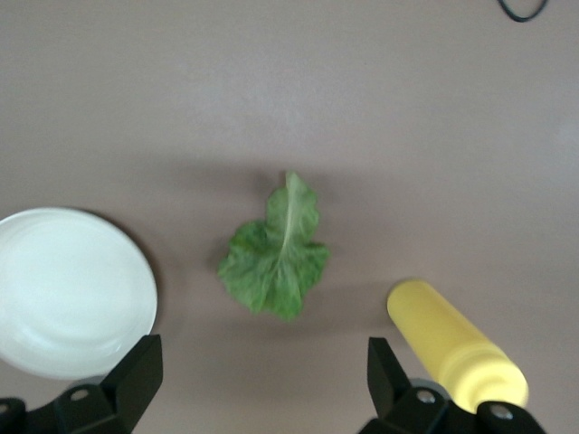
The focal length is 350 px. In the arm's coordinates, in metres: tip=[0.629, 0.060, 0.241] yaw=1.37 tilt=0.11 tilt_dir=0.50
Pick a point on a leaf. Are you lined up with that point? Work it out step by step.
Leaf: at (272, 264)
Spot straight below the gripper: (264, 228)
Offset right in the picture ~ 0.008 m
Offset up in the picture ~ -0.041 m
Picture right, in the arm's axes = (cos(yaw), sin(yaw)) = (cos(1.37), sin(1.37)) = (0.199, 0.980)
Picture up, in the arm's axes = (-sin(yaw), cos(yaw)) = (-0.980, 0.199)
Move = offset right * picture right + offset up * picture up = 0.008 * (0.199, 0.980) + (-0.041) * (-0.980, 0.199) = (0.042, 0.000) m
Target = tip + move = (0.629, 0.060) + (0.042, 0.000) = (0.671, 0.060) m
Length of the move = sqrt(0.042**2 + 0.000**2) = 0.042 m
Lined up (within 0.02 m)? 0.042 >= 0.02, so no
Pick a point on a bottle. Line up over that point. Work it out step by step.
Bottle: at (477, 374)
Spot straight below the gripper: (264, 228)
Offset right in the picture ~ 0.166 m
Offset up in the picture ~ -0.089 m
Picture right, in the arm's axes = (cos(yaw), sin(yaw)) = (cos(1.37), sin(1.37)) = (0.199, 0.980)
Picture up, in the arm's axes = (-sin(yaw), cos(yaw)) = (-0.980, 0.199)
Move = offset right * picture right + offset up * picture up = 0.166 * (0.199, 0.980) + (-0.089) * (-0.980, 0.199) = (0.120, 0.145) m
Target = tip + move = (0.629, 0.060) + (0.120, 0.145) = (0.749, 0.205) m
Length of the move = sqrt(0.120**2 + 0.145**2) = 0.188 m
Lined up to begin with (within 0.02 m)? 0.188 >= 0.02, so no
